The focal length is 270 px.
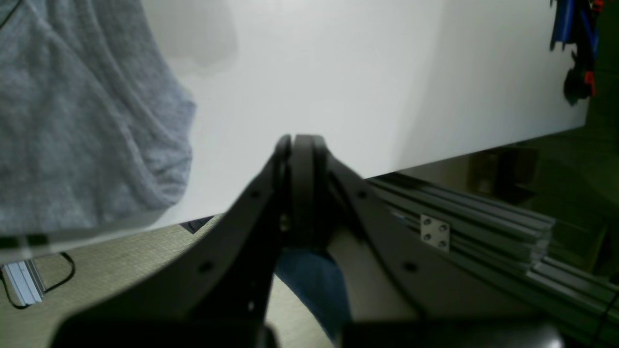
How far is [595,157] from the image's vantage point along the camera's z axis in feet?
5.27

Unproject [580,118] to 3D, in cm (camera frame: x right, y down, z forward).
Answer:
(55.4, -11.5, 53.6)

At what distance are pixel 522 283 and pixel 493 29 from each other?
1.116 feet

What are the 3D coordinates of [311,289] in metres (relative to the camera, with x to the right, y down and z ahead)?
(0.002, 0.271, 0.625)

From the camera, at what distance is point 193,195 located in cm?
17.5

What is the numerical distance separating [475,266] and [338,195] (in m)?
0.43

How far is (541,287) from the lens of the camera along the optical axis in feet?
1.13

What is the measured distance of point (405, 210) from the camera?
50.7cm

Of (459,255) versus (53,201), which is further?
(459,255)

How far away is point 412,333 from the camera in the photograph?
0.124ft

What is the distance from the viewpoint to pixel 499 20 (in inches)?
12.40

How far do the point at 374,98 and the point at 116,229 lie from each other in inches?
8.56

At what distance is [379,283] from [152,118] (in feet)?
0.48

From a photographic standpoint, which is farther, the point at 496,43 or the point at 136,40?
the point at 496,43

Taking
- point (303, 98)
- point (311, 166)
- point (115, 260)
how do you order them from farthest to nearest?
point (115, 260) > point (303, 98) > point (311, 166)

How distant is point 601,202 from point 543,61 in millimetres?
1915

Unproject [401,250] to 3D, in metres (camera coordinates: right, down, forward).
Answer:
(0.021, 0.018, 0.063)

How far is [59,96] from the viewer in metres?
0.13

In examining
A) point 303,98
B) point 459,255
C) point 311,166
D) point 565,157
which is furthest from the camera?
point 565,157

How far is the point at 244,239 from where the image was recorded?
6.6 centimetres

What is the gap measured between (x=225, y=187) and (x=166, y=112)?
0.197ft

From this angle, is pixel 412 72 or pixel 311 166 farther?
pixel 412 72

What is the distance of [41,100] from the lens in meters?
0.12
